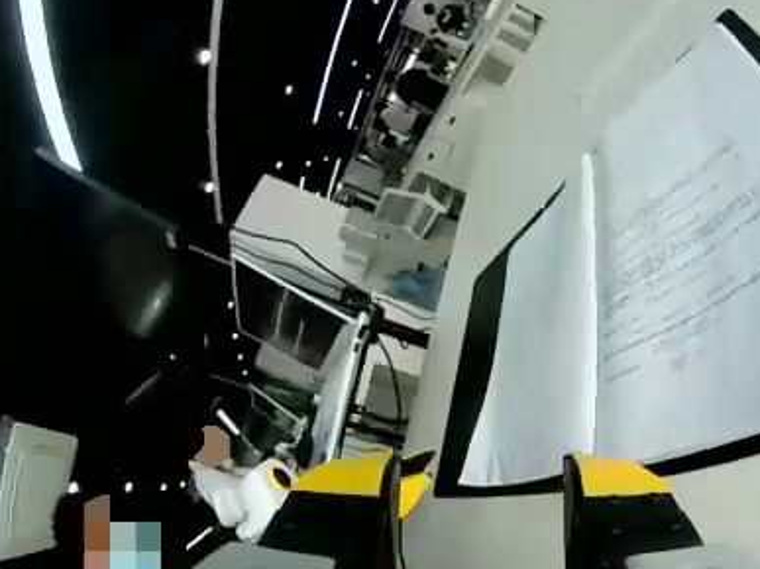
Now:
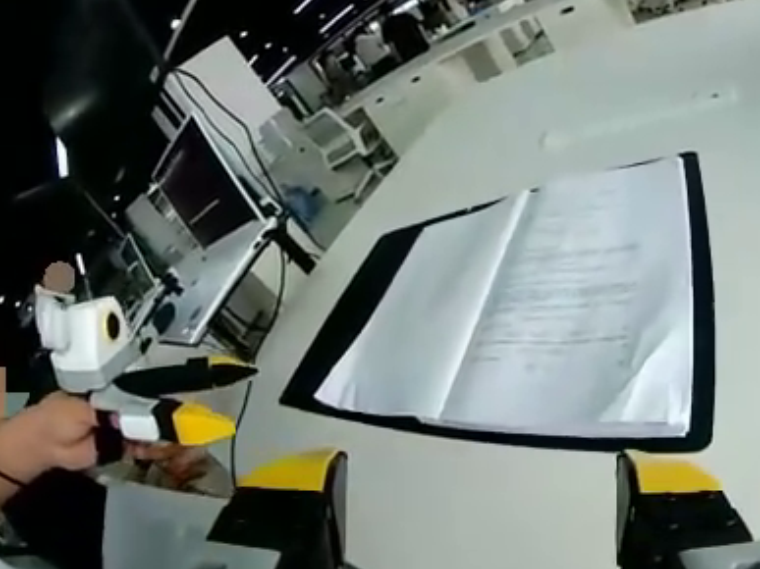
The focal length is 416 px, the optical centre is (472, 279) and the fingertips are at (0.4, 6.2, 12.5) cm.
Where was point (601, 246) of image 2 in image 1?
[693, 166]
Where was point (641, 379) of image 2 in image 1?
out of view
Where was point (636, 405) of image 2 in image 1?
out of view
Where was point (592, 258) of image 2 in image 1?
[690, 186]
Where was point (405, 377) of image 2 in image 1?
[542, 429]
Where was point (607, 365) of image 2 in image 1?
out of view
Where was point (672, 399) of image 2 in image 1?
out of view
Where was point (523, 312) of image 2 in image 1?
[643, 296]
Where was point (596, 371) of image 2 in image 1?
out of view
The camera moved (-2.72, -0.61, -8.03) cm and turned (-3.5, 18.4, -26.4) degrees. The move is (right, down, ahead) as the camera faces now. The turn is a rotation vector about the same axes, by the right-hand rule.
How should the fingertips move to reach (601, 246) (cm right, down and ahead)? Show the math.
Same point in image 1: (693, 166)
Lens distortion: too large to triangulate
Depth by eye: about 35.0 cm
Right of the camera: about 11.3 cm
Down from the camera: about -2.9 cm
Offset = (right, down, depth) - fingertips = (11.3, -2.9, 35.0) - (0.4, 6.2, 12.5) = (10.9, -9.1, 22.5) cm
If I closed now, would that point be between the fingertips? no
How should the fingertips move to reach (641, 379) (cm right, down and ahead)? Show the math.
Same point in image 1: out of view, so can't triangulate
Depth by eye: about 23.8 cm
Right of the camera: about 10.5 cm
Down from the camera: about 6.2 cm
Offset = (right, down, depth) - fingertips = (10.5, 6.2, 23.8) - (0.4, 6.2, 12.5) = (10.1, 0.0, 11.3) cm
If I closed now, would that point be between the fingertips? no
